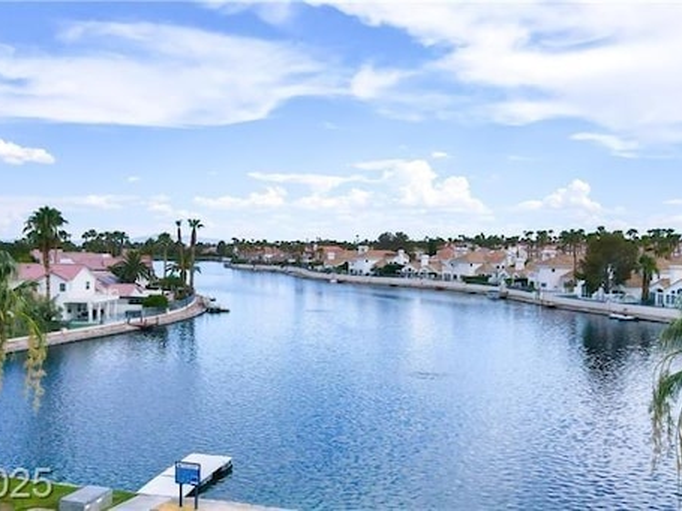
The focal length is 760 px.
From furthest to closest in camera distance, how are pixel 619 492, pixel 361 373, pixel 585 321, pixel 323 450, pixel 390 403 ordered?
pixel 585 321 → pixel 361 373 → pixel 390 403 → pixel 323 450 → pixel 619 492

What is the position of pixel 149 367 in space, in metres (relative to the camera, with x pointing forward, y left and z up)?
(47.28, 11.89, -6.97)

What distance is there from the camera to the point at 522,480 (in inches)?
987

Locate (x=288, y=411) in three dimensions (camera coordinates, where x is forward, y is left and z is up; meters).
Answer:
(35.19, 2.42, -7.21)

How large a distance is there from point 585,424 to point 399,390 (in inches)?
436

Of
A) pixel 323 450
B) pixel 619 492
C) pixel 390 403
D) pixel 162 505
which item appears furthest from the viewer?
pixel 390 403

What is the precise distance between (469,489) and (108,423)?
1608 cm

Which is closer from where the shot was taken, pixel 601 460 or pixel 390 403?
pixel 601 460

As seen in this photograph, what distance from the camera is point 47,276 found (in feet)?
203

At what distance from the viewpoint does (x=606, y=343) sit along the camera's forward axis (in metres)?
60.6

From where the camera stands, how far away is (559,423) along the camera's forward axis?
33285mm

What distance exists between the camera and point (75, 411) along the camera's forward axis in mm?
34469

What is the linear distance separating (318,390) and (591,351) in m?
25.4

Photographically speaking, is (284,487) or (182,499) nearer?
(182,499)

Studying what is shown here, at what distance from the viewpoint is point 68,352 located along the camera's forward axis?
2046 inches

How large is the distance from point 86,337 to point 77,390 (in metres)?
19.7

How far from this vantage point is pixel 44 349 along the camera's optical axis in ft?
56.4

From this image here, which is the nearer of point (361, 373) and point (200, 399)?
point (200, 399)

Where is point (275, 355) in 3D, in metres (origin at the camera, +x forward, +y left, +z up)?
(53.38, 4.62, -7.05)

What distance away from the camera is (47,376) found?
141ft

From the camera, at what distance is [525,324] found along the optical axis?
77.4 meters

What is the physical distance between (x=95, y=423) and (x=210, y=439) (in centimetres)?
592

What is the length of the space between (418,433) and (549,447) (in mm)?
5253
